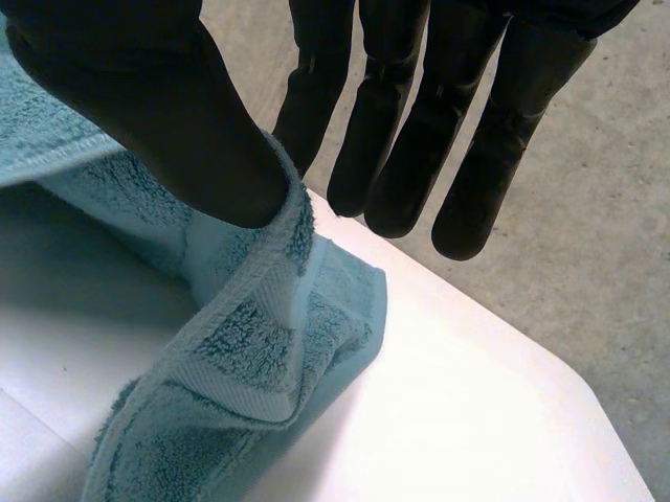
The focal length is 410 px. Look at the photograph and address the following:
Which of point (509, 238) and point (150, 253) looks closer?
point (150, 253)

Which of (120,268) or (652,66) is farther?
(652,66)

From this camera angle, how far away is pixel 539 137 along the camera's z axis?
57.2 cm

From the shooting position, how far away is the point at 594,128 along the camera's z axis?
1.804ft

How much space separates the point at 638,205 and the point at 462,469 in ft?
1.577

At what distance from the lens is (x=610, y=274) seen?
585 mm

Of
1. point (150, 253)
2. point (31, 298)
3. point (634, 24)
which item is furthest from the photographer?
point (634, 24)

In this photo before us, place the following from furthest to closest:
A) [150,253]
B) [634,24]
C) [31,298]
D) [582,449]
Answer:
1. [634,24]
2. [582,449]
3. [150,253]
4. [31,298]

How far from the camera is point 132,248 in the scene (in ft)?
0.862

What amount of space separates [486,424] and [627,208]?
404 millimetres

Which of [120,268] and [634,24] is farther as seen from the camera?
[634,24]

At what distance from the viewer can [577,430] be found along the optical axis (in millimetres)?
436

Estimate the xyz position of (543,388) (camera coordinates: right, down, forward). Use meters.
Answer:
(0.254, 0.169, 0.490)

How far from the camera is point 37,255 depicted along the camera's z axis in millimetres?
226

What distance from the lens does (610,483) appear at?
0.379 meters

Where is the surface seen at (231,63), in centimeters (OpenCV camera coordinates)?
(-16.3, -30.2, 67.2)

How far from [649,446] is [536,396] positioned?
336 millimetres

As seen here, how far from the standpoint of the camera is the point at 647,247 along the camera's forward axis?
564 millimetres

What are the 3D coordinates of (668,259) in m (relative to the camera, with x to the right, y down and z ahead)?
(0.463, 0.017, 0.560)

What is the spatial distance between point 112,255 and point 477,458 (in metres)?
0.285

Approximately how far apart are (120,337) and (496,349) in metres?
0.456

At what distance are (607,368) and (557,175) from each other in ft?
0.997

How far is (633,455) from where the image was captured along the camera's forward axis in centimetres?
63.3
